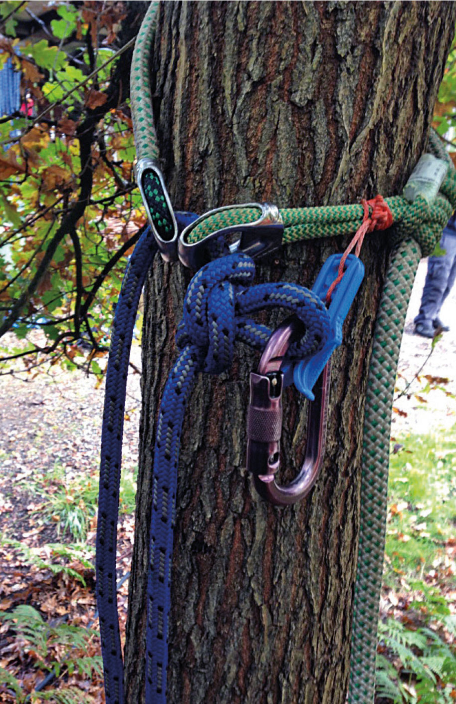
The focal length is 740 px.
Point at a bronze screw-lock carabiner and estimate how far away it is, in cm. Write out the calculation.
Pixel: (272, 421)
Edge pixels: (282, 505), (284, 321)
Size in pixels = sqrt((284 - 282)^2 + (505 - 321)^2) = 184 px
Actual size ≈ 10.7 cm
Depth = focal length * actual size / size in pixels = 740 * 10.7 / 184 = 43.0 cm
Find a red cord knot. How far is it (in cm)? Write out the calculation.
Pixel: (366, 225)
Edge pixels: (326, 301), (383, 198)
Size in pixels = sqrt((383 - 326)^2 + (301 - 198)^2) = 118 px
Actual size ≈ 7.5 cm
Depth = focal length * actual size / size in pixels = 740 * 7.5 / 118 = 47.0 cm
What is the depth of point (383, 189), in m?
0.482
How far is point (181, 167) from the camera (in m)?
0.482
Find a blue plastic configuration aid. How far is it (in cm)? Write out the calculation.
Pixel: (336, 318)
Edge pixels: (301, 392), (351, 254)
Size in pixels = sqrt((351 - 301)^2 + (392 - 254)^2) = 147 px
Actual size ≈ 9.0 cm
Depth = focal length * actual size / size in pixels = 740 * 9.0 / 147 = 45.3 cm
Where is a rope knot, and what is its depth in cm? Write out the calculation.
Pixel: (233, 310)
Edge pixels: (184, 313), (328, 314)
Size in pixels = sqrt((328 - 184)^2 + (314 - 313)^2) = 144 px
Actual size ≈ 8.4 cm
Depth = focal length * actual size / size in pixels = 740 * 8.4 / 144 = 43.2 cm
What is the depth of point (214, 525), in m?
0.504
